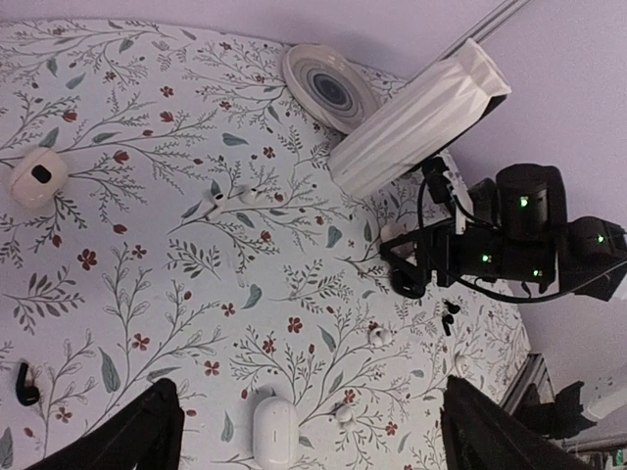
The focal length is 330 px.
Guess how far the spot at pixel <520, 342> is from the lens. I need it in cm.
57.7 cm
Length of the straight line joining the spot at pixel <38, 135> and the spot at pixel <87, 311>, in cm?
17.3 cm
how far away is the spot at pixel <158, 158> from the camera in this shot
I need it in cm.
29.9 cm
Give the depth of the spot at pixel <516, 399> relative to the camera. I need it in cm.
49.2 cm
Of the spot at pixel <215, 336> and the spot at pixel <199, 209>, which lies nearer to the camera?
the spot at pixel <215, 336>
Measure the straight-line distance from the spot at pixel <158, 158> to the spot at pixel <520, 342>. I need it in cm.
71.7 cm
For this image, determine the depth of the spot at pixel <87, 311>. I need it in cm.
21.2 cm
